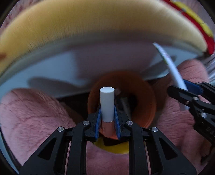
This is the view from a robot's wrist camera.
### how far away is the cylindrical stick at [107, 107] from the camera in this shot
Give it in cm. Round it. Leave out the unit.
10

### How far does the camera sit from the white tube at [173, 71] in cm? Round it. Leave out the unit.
9

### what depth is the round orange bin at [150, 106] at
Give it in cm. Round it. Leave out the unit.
29

